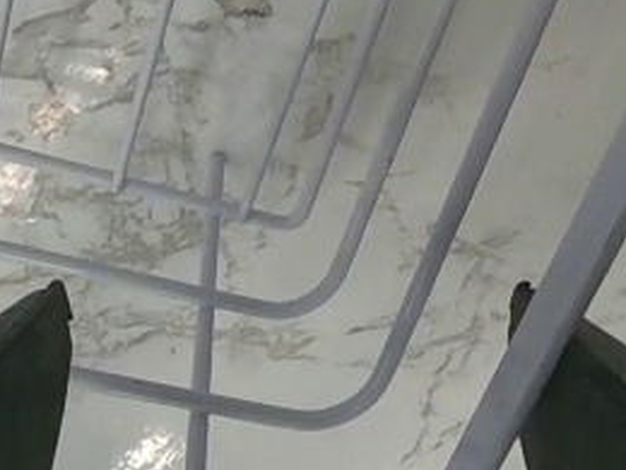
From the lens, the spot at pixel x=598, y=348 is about 116 mm away.
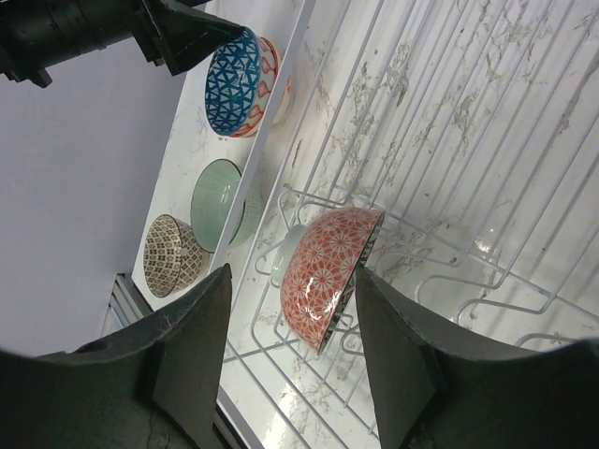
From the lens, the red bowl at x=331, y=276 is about 222 mm away.
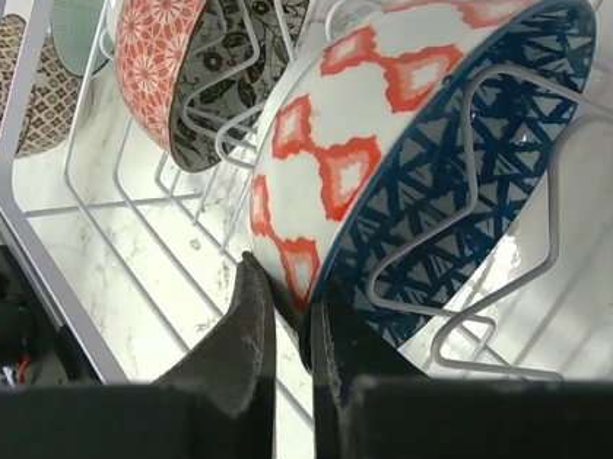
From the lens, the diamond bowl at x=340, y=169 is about 109 mm away.
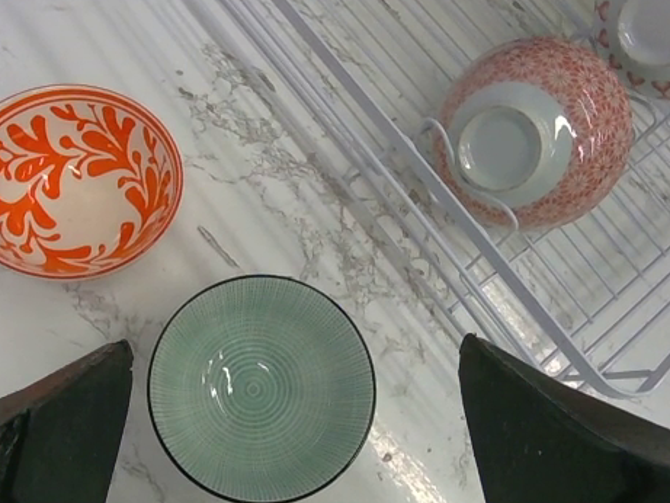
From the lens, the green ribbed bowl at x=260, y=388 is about 316 mm away.
